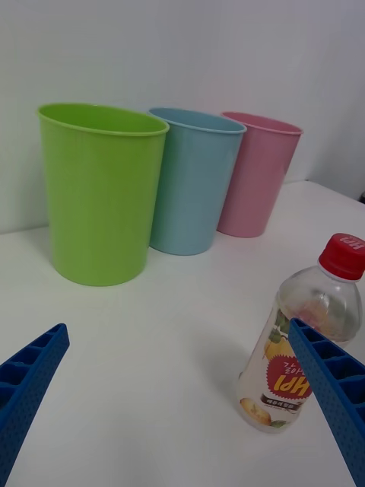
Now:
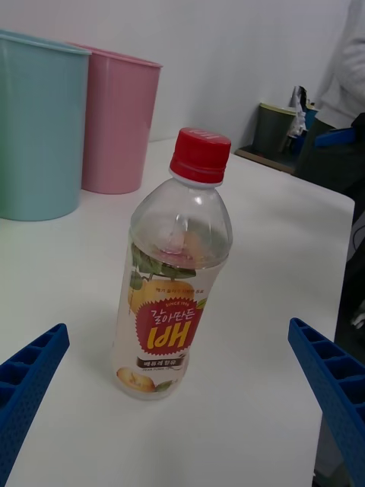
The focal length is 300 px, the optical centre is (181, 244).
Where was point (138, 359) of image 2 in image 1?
[263, 395]
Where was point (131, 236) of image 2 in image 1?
[277, 302]
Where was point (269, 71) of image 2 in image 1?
out of view
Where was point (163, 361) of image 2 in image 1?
[282, 403]
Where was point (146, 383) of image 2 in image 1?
[264, 417]
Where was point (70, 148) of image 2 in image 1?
[216, 202]
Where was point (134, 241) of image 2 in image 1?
[280, 308]
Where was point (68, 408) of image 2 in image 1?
[202, 417]
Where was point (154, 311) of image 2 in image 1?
[287, 363]
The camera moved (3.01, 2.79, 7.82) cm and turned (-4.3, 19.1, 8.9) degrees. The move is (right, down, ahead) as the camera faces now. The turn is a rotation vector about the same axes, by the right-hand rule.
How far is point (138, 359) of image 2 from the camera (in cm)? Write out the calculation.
Match in image 1: (263, 395)
Lens distortion: small
With the camera's turn undone = (263, 395) rotated by (4.3, -19.1, -8.9) degrees = (179, 356)
Disparity in x = 179 - 138 = 41 px
Pixels from centre = 179 - 181 = -2 px
Depth = (focal length * move right - pixels from centre * move ahead) / disparity = (300 * 3.01 - (-2) * 7.82) / 41 = (903 - (-15.64)) / 41 = 918.64 / 41 = 22.4 cm
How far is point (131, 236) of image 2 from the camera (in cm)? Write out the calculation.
Match in image 1: (277, 302)
Lens distortion: small
With the camera's turn undone = (277, 302) rotated by (4.3, -19.1, -8.9) degrees = (179, 269)
Disparity in x = 179 - 131 = 48 px
Pixels from centre = 179 - 181 = -2 px
Depth = (focal length * move right - pixels from centre * move ahead) / disparity = (300 * 3.01 - (-2) * 7.82) / 48 = (903 - (-15.64)) / 48 = 918.64 / 48 = 19.1 cm
